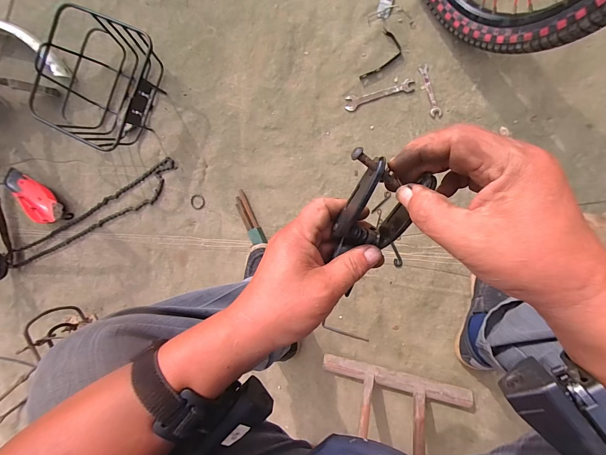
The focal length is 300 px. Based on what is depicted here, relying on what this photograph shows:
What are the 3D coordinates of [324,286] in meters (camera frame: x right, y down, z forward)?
(0.016, 0.044, 0.222)

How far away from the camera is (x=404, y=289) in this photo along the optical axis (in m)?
0.67

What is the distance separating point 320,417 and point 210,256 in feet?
1.54

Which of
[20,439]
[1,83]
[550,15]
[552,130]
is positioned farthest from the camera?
[1,83]

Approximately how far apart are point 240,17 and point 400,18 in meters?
0.35

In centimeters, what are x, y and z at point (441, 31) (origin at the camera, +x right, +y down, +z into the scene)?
(29.0, -40.9, 61.3)

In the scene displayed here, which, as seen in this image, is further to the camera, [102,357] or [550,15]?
[550,15]

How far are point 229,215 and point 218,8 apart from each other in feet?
1.55

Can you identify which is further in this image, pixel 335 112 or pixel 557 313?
pixel 335 112

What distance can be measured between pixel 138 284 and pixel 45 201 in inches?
12.19

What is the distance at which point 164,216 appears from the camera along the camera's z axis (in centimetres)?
75.3

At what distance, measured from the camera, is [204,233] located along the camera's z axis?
74.1 cm

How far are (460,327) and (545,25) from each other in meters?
0.56

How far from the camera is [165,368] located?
219mm

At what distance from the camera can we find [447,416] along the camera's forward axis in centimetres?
64.2

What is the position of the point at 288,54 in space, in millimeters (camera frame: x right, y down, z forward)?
(-33, -390, 673)

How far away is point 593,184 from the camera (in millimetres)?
580

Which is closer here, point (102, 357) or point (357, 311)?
point (102, 357)

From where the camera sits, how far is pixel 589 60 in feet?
1.88

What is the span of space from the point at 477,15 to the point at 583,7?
0.17m

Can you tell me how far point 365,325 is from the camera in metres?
0.68

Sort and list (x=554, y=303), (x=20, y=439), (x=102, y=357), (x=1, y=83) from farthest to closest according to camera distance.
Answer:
(x=1, y=83) → (x=102, y=357) → (x=20, y=439) → (x=554, y=303)

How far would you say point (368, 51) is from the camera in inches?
25.29
